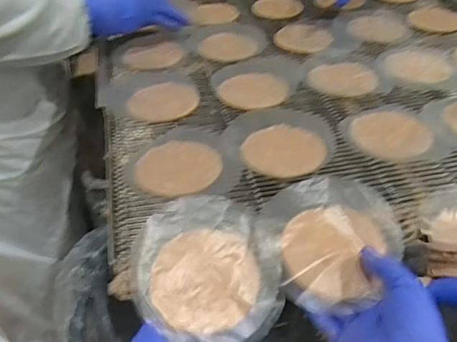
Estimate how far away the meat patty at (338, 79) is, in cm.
60.9
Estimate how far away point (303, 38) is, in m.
0.712
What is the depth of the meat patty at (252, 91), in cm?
59.3
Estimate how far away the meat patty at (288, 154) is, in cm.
49.0
